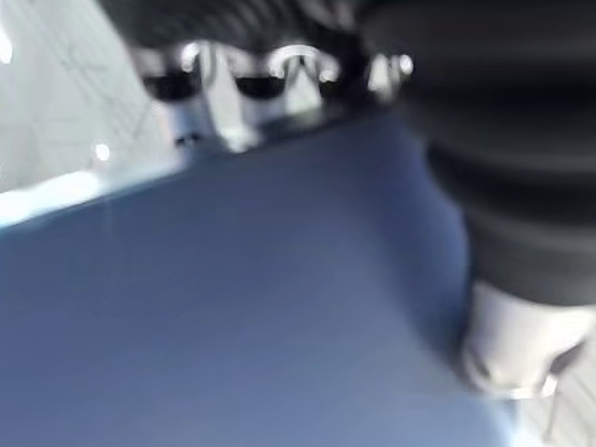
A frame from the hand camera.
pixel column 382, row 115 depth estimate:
9 cm
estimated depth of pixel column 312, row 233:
9 cm
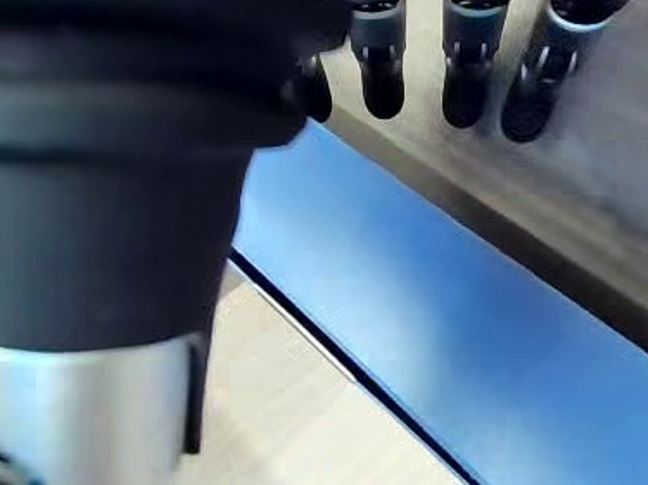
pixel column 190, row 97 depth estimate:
4 cm
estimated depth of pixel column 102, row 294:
5 cm
